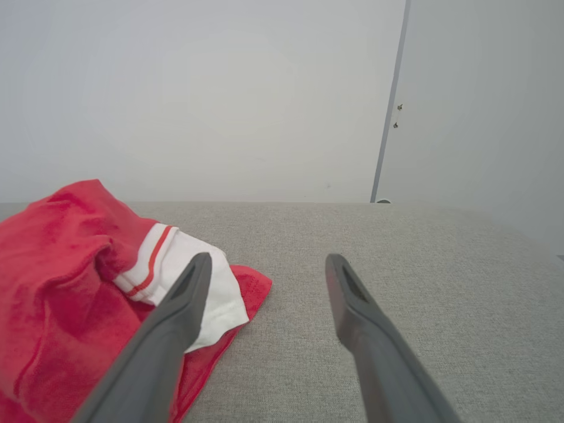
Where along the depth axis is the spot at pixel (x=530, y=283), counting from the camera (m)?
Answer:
Around 0.305 m.
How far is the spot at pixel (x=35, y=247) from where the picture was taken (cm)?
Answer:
Around 12.2 cm.
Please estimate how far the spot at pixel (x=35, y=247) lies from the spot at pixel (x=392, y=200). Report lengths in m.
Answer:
Around 0.709 m.
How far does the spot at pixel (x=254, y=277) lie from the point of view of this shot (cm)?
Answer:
Around 25.4 cm.
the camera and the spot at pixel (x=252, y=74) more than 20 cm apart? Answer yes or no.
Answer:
Yes.
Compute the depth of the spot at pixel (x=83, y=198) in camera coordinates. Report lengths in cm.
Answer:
Around 15.4 cm.
